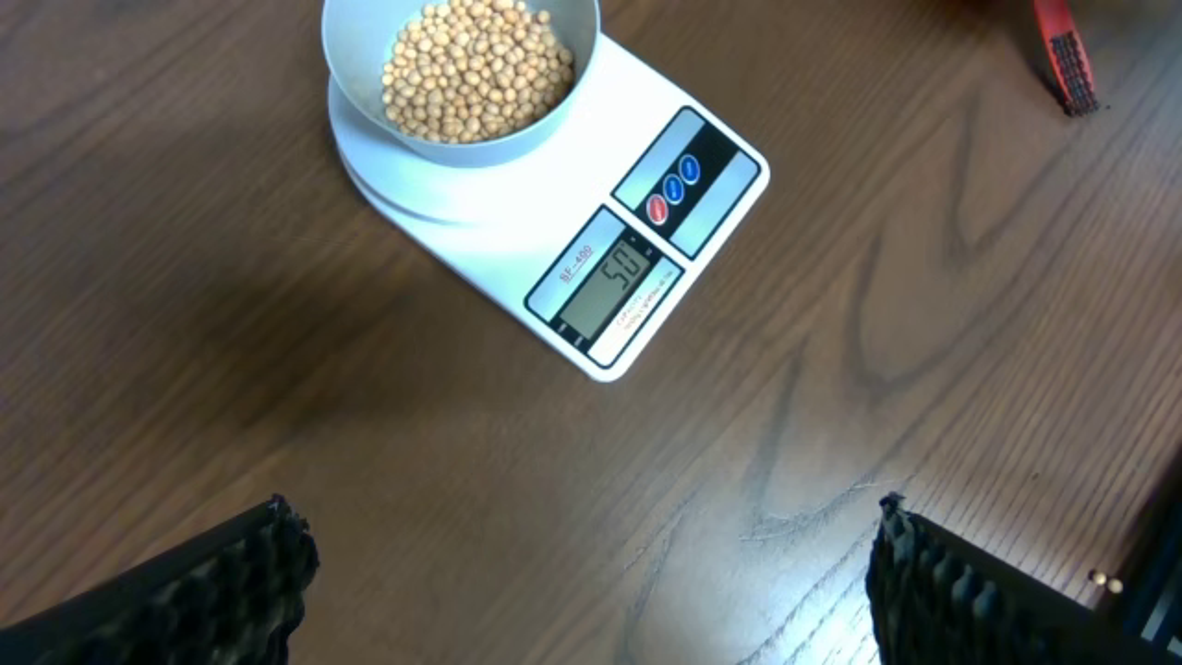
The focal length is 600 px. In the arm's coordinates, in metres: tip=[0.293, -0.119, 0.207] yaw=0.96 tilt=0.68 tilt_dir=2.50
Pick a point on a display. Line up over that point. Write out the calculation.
Display: pixel (614, 279)
Going straight down, the gripper lands at: (581, 492)
Offset right in the picture ≈ 0.015 m
Offset up in the picture ≈ 0.106 m
Picture right, in the arm's axes = (cos(yaw), sin(yaw)) = (cos(0.96), sin(0.96)) = (0.574, 0.819)
Picture up, in the arm's axes = (-sin(yaw), cos(yaw)) = (-0.819, 0.574)
Move = offset right × picture right + offset up × picture up = 0.015 × (0.574, 0.819) + 0.106 × (-0.819, 0.574) = (-0.078, 0.073) m
New position = tip + move = (0.293, -0.119) + (-0.078, 0.073) = (0.215, -0.046) m
Distance to move = √((-0.078)² + 0.073²) = 0.107 m
Already lined up (within 0.02 m)? 0.107 ≥ 0.02, so no
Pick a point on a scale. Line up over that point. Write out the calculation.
Scale: pixel (580, 229)
Going straight down, the gripper lands at: (581, 492)
Offset right in the picture ≈ -0.003 m
Offset up in the picture ≈ 0.131 m
Picture right, in the arm's axes = (cos(yaw), sin(yaw)) = (cos(0.96), sin(0.96)) = (0.574, 0.819)
Picture up, in the arm's axes = (-sin(yaw), cos(yaw)) = (-0.819, 0.574)
Move = offset right × picture right + offset up × picture up = -0.003 × (0.574, 0.819) + 0.131 × (-0.819, 0.574) = (-0.109, 0.073) m
New position = tip + move = (0.293, -0.119) + (-0.109, 0.073) = (0.184, -0.046) m
Distance to move = √((-0.109)² + 0.073²) = 0.131 m
Already lined up (within 0.02 m)? 0.131 ≥ 0.02, so no
